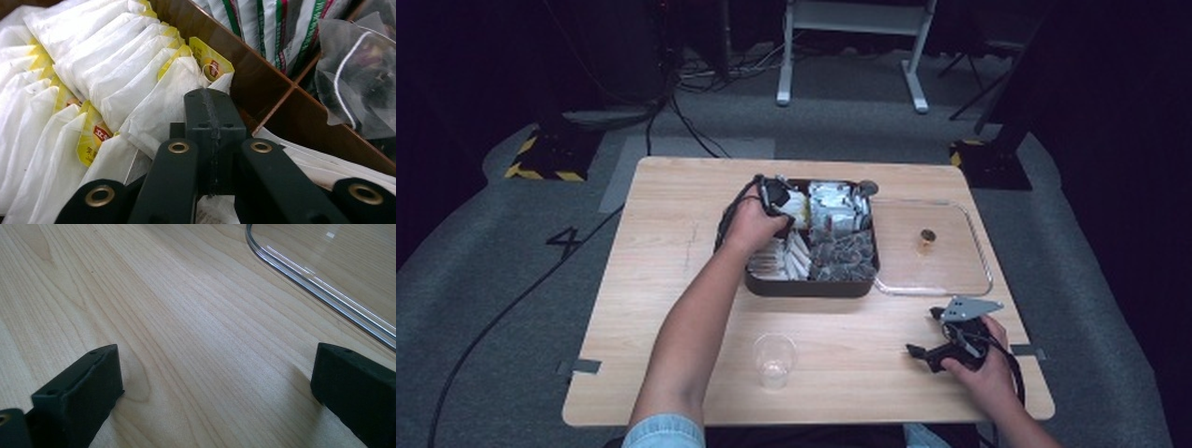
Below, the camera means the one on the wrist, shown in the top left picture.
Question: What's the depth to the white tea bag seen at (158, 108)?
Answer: 11.8 centimeters from the camera.

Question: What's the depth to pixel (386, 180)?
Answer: 8.8 centimeters from the camera.

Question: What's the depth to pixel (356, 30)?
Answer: 9.7 centimeters from the camera.

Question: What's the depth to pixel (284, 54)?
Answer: 13.3 centimeters from the camera.

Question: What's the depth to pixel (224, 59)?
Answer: 12.7 centimeters from the camera.

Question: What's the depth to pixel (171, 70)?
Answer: 12.4 centimeters from the camera.

